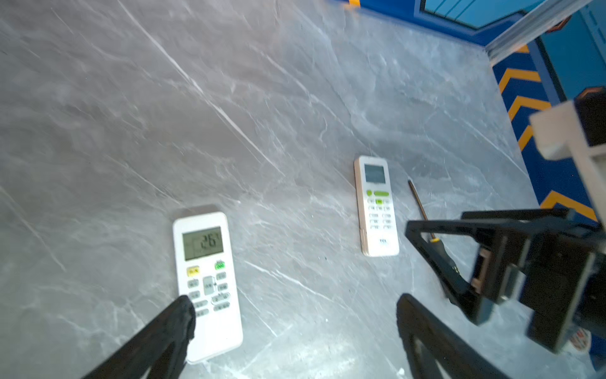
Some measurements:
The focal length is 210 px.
1. How much deeper does the surface at x=412, y=98 sit in the image than the surface at x=268, y=109? [cm]
Close to 11.6 cm.
2. In the actual world, the surface at x=183, y=159 is how far from the surface at x=544, y=284? [cm]
It comes to 33.3 cm.
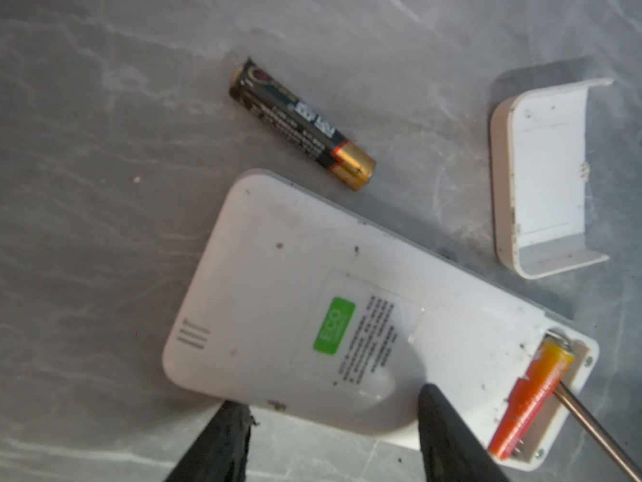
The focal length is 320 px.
3. How much deeper does the surface at x=513, y=289 sit in the image than the surface at x=397, y=419? [cm]
Close to 2.0 cm.
4. In the actual world, the surface at x=605, y=438 is how far from the surface at x=513, y=289? [cm]
It comes to 6.0 cm.
